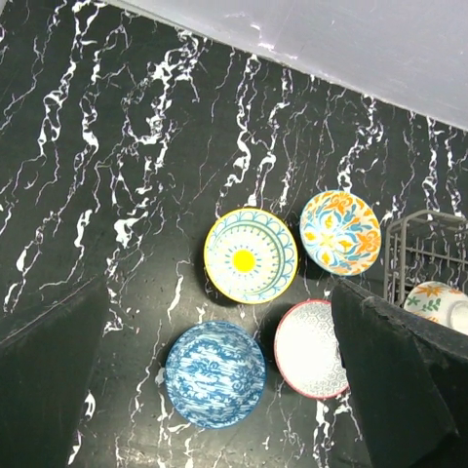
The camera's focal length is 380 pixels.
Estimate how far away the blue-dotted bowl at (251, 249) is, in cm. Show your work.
Physical size ~ 12.1 cm
Edge pixels: (224, 216), (277, 296)
Size in pixels = sqrt((277 - 224)**2 + (296 - 216)**2) = 96 px
Distance from the camera = focal length * physical size / size in pixels = 380 * 12.1 / 96 = 47.9 cm
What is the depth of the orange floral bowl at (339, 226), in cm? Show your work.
Physical size ~ 11.8 cm
Edge pixels: (340, 191), (340, 274)
Size in pixels = 274 - 191 = 83 px
Distance from the camera = focal length * physical size / size in pixels = 380 * 11.8 / 83 = 54.0 cm
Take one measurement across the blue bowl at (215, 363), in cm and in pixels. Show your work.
Physical size ~ 11.7 cm
Edge pixels: (215, 321), (215, 427)
Size in pixels = 427 - 321 = 106 px
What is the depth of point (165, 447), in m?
0.46
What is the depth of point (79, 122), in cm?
53.4
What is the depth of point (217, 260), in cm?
51.1
